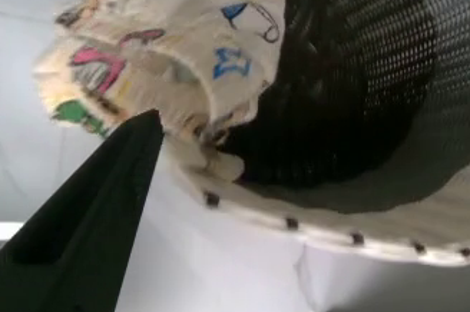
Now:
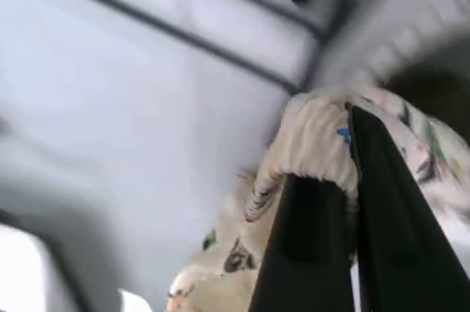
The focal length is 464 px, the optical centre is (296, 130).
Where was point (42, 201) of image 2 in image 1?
out of view
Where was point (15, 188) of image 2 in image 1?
out of view
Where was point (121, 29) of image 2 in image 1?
out of view
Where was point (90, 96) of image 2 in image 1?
out of view
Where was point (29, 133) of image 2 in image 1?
out of view
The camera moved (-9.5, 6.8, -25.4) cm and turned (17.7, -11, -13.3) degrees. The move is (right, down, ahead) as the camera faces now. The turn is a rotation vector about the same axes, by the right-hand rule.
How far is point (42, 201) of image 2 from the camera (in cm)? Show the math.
In image 1: out of view, so can't triangulate
Depth by eye ≈ 75.0 cm
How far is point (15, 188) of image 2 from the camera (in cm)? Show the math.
In image 1: out of view, so can't triangulate
Depth by eye ≈ 74.3 cm
